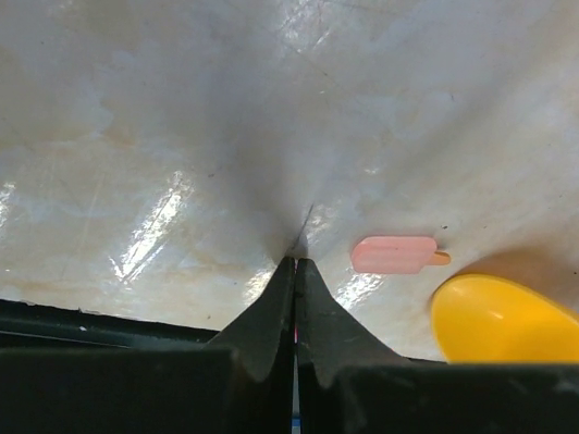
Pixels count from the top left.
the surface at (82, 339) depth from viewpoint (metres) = 0.155
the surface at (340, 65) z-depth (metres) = 0.099
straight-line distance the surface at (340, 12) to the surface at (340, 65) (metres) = 0.012
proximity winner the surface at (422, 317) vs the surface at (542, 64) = surface at (542, 64)
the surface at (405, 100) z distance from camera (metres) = 0.110
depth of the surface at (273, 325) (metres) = 0.092
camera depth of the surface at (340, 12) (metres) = 0.090
